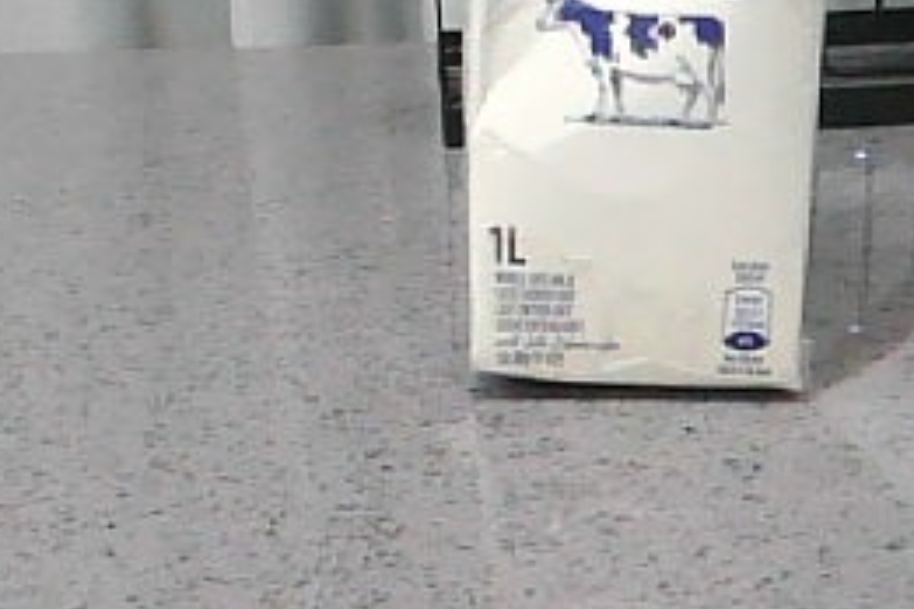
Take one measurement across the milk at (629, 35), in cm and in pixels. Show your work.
Actual size ≈ 7.0 cm
Endpoints: (471, 32), (821, 39)
Size in pixels = √((821 - 471)² + (39 - 32)²) = 350 px
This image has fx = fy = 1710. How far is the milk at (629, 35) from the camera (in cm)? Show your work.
Distance from the camera = focal length · actual size / size in pixels = 1710 · 7.0 / 350 = 34.2 cm
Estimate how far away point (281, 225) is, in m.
0.514
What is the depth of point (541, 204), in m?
0.362
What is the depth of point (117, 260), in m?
0.490
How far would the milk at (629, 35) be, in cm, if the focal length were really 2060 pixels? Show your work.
Distance from the camera = focal length · actual size / size in pixels = 2060 · 7.0 / 350 = 41.2 cm
